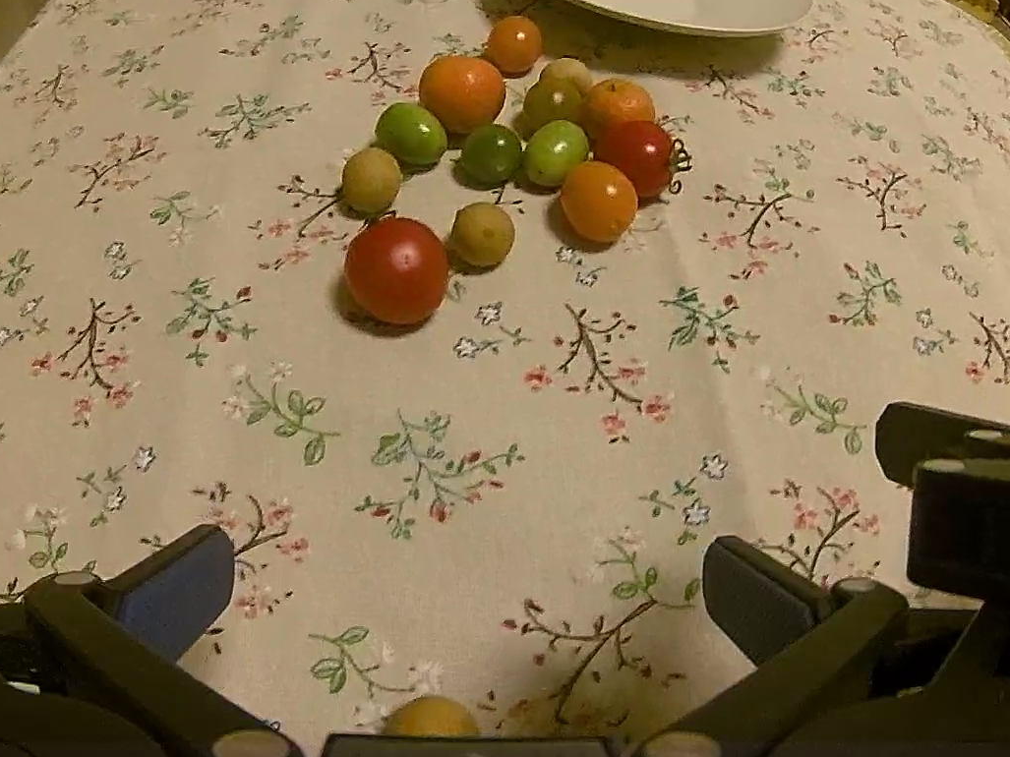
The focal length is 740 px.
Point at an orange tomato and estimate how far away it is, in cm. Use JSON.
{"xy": [597, 195], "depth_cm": 29.3}
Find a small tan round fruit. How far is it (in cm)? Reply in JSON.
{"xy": [482, 230], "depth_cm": 28.2}
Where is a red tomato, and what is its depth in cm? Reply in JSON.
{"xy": [394, 266], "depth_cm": 26.1}
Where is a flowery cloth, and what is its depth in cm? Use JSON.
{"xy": [99, 341], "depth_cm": 26.8}
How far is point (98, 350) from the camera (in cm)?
26.6
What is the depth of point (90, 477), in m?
0.235
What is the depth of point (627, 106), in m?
0.325
